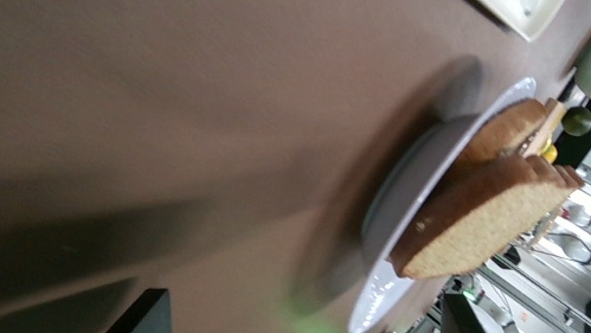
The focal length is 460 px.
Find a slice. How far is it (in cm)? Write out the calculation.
Location: (464, 223)
Opposite edges: (398, 273), (548, 163)
Span in pixels = sqrt((548 - 398)**2 + (273 - 163)**2) = 186 px
Actual span ~ 11.1 cm
Distance = focal length * actual span / span in pixels = 460 * 11.1 / 186 = 27.5 cm
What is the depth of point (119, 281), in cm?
13.5
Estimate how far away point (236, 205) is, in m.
0.165
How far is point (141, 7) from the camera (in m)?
0.092
